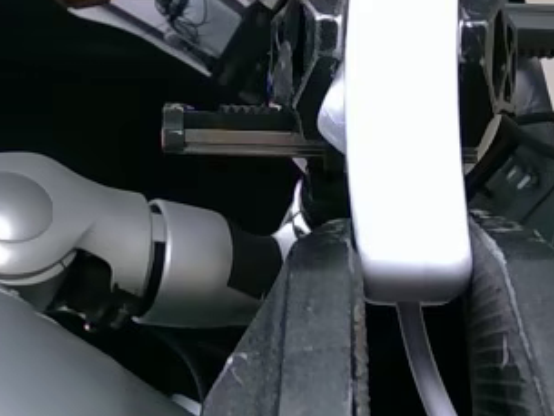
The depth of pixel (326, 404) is 62 millimeters.
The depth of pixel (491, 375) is 73 millimeters.
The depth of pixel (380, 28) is 86 millimeters.
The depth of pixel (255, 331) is 71 millimeters.
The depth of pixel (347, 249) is 77 millimeters.
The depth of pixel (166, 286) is 355 millimeters.
